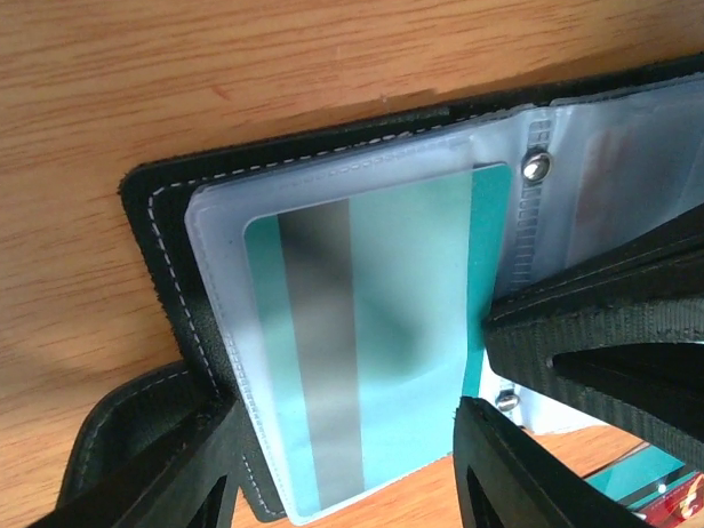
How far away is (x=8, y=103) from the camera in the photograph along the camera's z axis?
6.2 cm

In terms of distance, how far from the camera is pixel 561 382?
0.098 meters

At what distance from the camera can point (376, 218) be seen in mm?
82

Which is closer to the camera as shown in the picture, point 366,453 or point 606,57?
point 606,57

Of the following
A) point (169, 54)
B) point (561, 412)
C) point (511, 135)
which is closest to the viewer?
point (169, 54)

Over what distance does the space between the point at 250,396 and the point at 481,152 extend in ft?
0.219

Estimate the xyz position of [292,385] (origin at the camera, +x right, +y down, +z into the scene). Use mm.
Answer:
(-13, 26, 94)

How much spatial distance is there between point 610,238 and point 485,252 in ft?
0.103

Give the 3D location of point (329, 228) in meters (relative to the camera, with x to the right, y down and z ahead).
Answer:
(-0.004, -0.006, 0.079)

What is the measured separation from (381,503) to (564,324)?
92mm

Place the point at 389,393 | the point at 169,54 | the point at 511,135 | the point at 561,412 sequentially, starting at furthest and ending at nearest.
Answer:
the point at 561,412, the point at 389,393, the point at 511,135, the point at 169,54

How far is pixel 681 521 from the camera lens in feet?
0.843

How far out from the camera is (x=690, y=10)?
9.2 cm

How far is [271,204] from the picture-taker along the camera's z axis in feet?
0.242

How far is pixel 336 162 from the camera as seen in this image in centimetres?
7.6

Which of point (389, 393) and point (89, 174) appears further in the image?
point (389, 393)

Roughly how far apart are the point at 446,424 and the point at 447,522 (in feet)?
0.233

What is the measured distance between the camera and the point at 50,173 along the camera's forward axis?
68 millimetres

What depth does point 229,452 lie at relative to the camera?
0.305ft

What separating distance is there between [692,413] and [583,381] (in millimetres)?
21

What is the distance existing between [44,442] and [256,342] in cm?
5.1

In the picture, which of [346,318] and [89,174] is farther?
[346,318]

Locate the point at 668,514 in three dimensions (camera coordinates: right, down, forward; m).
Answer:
(0.170, 0.135, 0.242)
